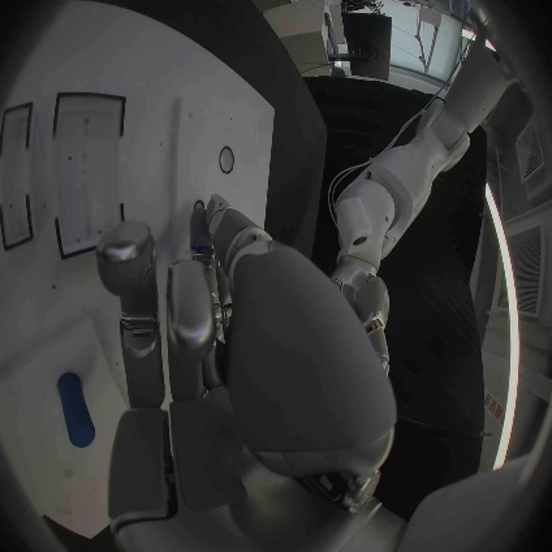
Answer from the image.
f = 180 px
Q: Tell me how far into the scene point (309, 159) sits, measured from the camera. In cm, please.
A: 39.5 centimeters
Q: In terms of distance to the camera, which is greater: point (274, 173) or point (301, 207)?
A: point (301, 207)
Q: what is distance of point (248, 132) to the camera
In cm, please.
A: 17.5 centimeters
Q: Measured from the camera, is point (259, 104) farther than point (229, 141)? (yes/no)
A: yes
